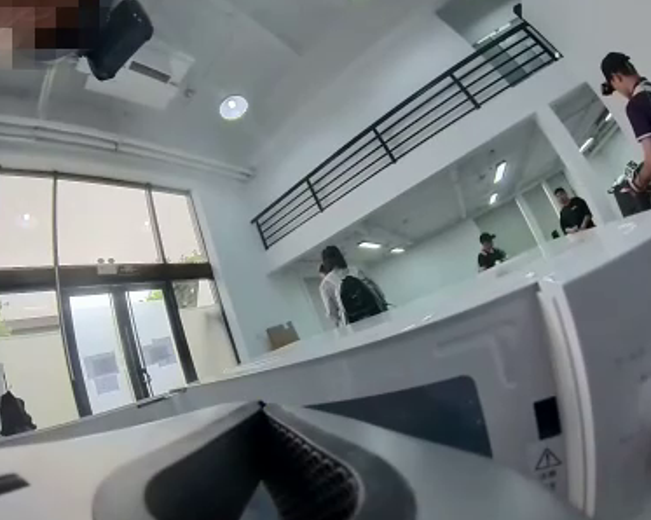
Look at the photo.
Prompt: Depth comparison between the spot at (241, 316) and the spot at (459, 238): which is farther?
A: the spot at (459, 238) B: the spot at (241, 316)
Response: A

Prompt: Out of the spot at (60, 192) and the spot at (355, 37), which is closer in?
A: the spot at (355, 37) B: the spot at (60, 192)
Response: B

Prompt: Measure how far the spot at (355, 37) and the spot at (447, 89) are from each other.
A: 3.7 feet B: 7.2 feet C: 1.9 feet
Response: B

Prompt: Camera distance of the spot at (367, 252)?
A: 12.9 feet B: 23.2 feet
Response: B

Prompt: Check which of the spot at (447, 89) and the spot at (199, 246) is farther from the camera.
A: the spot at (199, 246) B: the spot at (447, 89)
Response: A

